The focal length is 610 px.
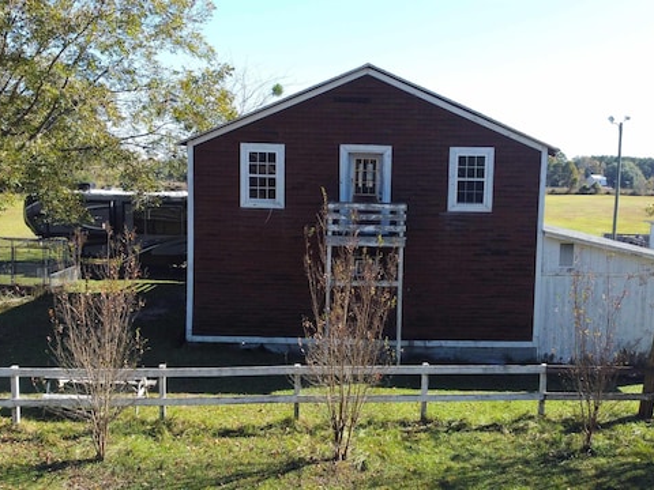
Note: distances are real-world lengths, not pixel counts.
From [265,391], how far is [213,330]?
3622mm

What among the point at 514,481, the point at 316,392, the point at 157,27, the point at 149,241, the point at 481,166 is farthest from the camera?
the point at 149,241

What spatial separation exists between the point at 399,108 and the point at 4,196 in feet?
37.6

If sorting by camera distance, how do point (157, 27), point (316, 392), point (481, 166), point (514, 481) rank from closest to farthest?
1. point (514, 481)
2. point (316, 392)
3. point (481, 166)
4. point (157, 27)

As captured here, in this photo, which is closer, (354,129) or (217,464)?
(217,464)

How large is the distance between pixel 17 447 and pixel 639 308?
1391 cm

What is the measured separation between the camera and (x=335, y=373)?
7900 mm

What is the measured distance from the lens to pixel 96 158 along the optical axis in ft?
65.4

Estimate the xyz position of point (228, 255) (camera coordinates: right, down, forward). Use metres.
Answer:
(-2.48, 0.26, 15.49)

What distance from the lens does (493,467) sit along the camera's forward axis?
770 cm

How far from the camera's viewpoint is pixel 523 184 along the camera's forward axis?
590 inches

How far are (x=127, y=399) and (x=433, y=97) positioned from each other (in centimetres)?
1013

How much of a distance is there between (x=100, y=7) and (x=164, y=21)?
92.2 inches

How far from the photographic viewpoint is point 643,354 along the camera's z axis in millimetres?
15186

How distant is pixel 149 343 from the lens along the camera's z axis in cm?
1568

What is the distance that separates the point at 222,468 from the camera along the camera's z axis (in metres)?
7.57

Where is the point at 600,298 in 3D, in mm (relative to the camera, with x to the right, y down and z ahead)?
(6777, 1335, 14854)

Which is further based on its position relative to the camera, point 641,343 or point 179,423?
point 641,343

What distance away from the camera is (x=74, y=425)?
348 inches

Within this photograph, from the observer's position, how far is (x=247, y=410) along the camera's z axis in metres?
10.0

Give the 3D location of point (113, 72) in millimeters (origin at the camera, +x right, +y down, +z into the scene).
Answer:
(-6701, -5427, 19475)

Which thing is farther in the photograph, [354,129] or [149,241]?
[149,241]

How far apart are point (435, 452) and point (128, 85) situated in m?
16.2
